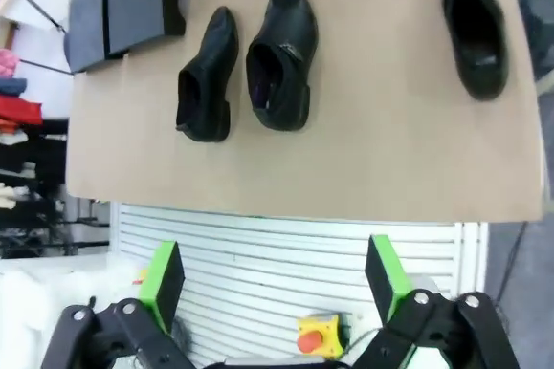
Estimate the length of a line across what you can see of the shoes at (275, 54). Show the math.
Actual size ≈ 10.5 cm
Endpoints: (247, 51), (312, 59)
Apparent size = √((312 − 247)² + (59 − 51)²) = 65 px
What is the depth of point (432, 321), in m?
0.089
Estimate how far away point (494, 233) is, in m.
1.064
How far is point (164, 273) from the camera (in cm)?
11.8
